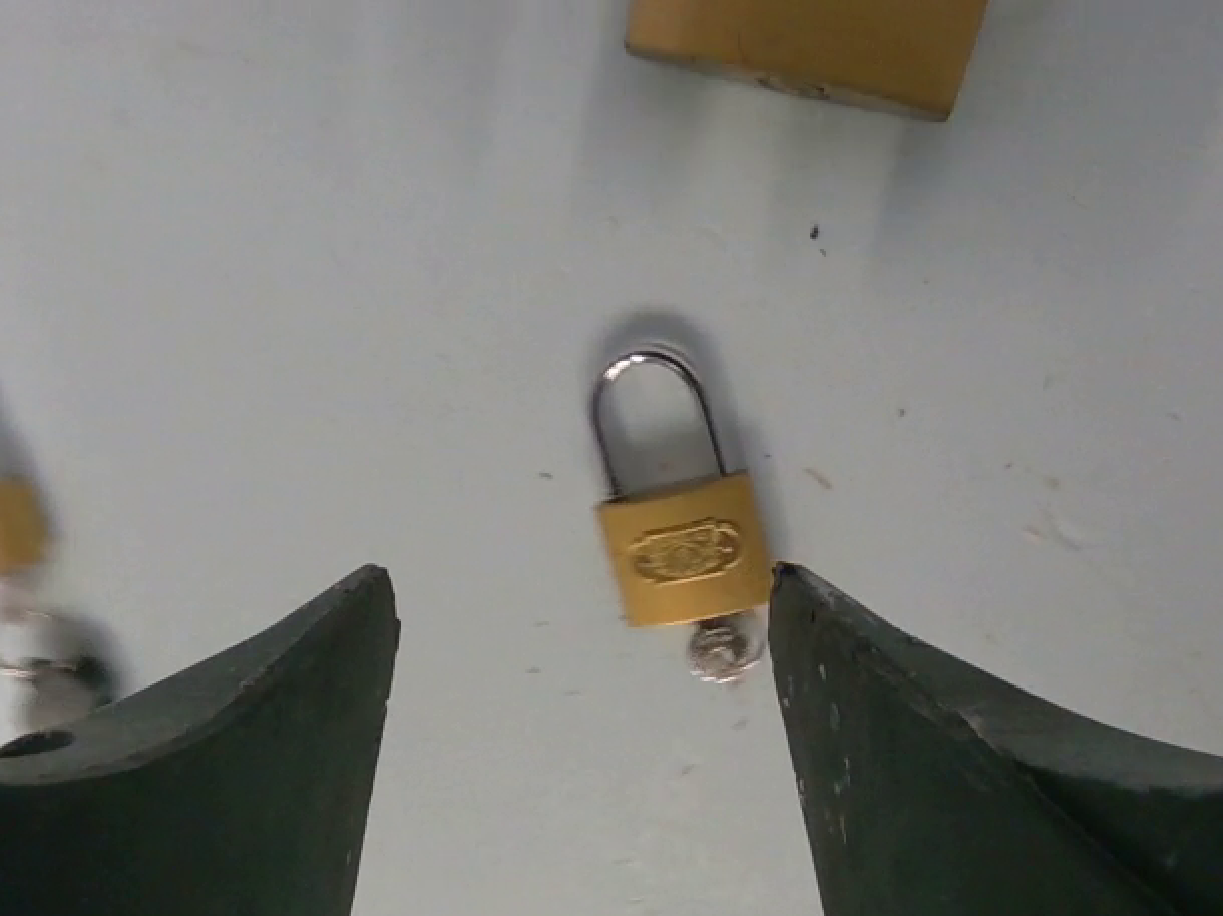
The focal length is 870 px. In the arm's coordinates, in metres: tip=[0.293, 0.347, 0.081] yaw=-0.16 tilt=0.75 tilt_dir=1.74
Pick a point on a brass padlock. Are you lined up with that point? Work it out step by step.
Brass padlock: at (680, 530)
Where the gripper would land, going straight down: (650, 516)
Offset right in the picture ≈ 0.008 m
Offset up in the picture ≈ -0.003 m
Picture right, in the arm's axes = (cos(yaw), sin(yaw)) = (cos(-0.16), sin(-0.16)) = (0.987, -0.159)
Picture up, in the arm's axes = (-sin(yaw), cos(yaw)) = (0.159, 0.987)
Move = offset right × picture right + offset up × picture up = 0.008 × (0.987, -0.159) + (-0.003) × (0.159, 0.987) = (0.007, -0.004) m
Target = tip + move = (0.293, 0.347) + (0.007, -0.004) = (0.300, 0.343) m
Distance to move = √(0.007² + (-0.004)²) = 0.008 m
Lined up (within 0.02 m)? 0.008 < 0.02, so yes
